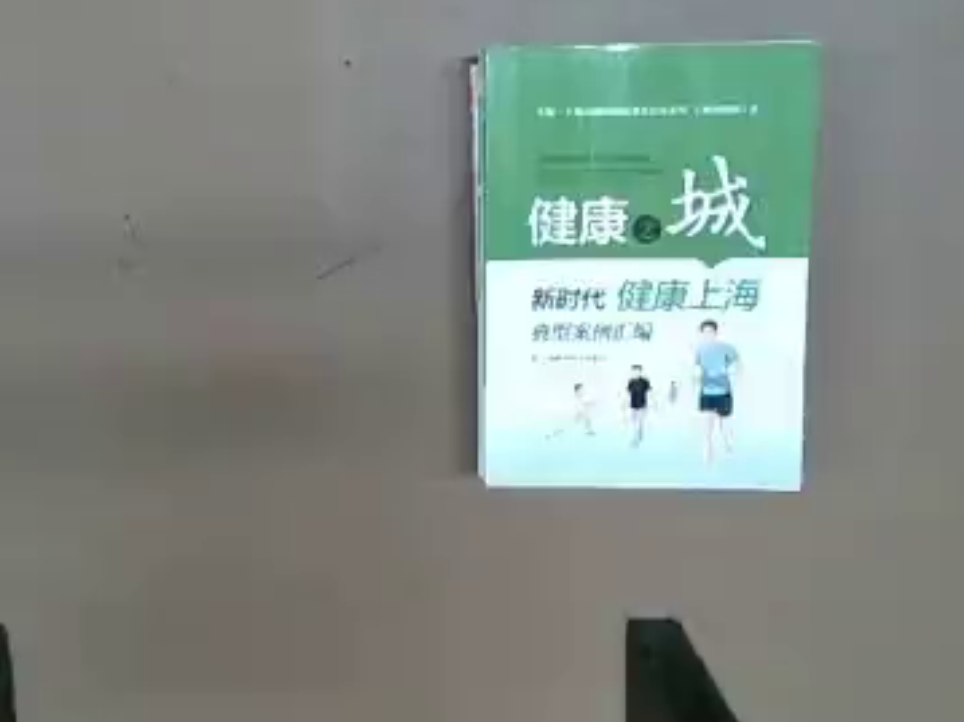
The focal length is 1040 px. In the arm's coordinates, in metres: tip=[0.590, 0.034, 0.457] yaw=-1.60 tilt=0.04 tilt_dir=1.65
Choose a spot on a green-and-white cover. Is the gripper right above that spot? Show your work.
Green-and-white cover: pixel (645, 175)
Where the gripper would land: (407, 263)
Gap right in the picture ~ 0.128 m
Gap up in the picture ~ 0.050 m
Picture right, in the arm's axes = (cos(yaw), sin(yaw)) = (cos(-1.60), sin(-1.60)) = (-0.029, -1.000)
Picture up, in the arm's axes = (-sin(yaw), cos(yaw)) = (1.000, -0.029)
Move = gap right * picture right + gap up * picture up = 0.128 * (-0.029, -1.000) + 0.050 * (1.000, -0.029) = (0.046, -0.129) m
Goal = tip + move = (0.590, 0.034) + (0.046, -0.129) = (0.636, -0.095) m
Distance to move = sqrt(0.046**2 + (-0.129)**2) = 0.137 m
Lined up (within 0.02 m)? 0.137 >= 0.02, so no
